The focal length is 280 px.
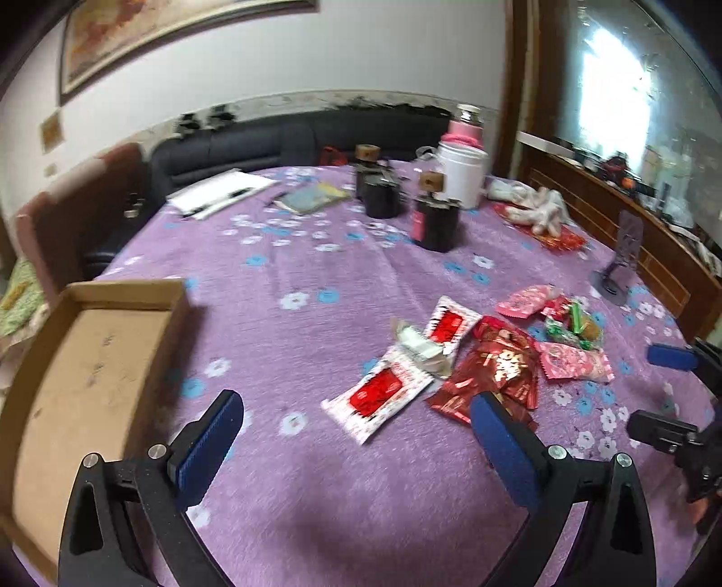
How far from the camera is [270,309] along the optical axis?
24.8 centimetres

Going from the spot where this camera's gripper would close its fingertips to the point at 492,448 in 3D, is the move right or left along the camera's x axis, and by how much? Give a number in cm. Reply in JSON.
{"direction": "right", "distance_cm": 5.1}

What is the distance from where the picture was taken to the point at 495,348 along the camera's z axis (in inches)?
7.52

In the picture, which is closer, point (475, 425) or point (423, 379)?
point (475, 425)

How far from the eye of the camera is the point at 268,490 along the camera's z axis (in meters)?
0.14

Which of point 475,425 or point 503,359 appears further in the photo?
point 503,359

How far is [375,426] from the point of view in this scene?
0.537 ft

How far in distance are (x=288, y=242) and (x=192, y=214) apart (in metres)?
0.24

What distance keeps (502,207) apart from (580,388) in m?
0.37

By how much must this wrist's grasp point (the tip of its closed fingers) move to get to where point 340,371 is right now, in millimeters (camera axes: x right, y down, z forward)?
(-12, 10, 72)

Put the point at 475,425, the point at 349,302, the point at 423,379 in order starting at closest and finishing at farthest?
the point at 475,425 < the point at 423,379 < the point at 349,302

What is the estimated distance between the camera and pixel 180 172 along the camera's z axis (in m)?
1.11

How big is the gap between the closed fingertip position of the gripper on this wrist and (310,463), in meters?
0.07

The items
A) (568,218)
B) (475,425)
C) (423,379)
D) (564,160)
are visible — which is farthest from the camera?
(564,160)

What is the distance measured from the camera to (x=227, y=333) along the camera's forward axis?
0.742 ft

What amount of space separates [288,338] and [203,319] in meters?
0.09

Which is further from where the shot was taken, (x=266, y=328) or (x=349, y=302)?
(x=349, y=302)

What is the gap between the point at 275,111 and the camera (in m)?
1.22

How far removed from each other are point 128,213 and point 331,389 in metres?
1.53

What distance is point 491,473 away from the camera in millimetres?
143

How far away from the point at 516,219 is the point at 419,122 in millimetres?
1213

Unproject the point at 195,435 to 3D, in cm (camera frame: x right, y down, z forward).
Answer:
(-5.2, 4.0, 7.2)

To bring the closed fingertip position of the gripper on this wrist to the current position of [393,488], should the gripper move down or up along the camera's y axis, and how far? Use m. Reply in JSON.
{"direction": "down", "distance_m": 0.071}

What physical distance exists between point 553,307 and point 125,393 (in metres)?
0.41

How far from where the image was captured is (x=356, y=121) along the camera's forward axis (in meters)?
1.19

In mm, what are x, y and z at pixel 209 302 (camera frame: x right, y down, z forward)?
(-149, -9, 253)

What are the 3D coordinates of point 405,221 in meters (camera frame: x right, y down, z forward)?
(0.070, -0.128, 0.380)
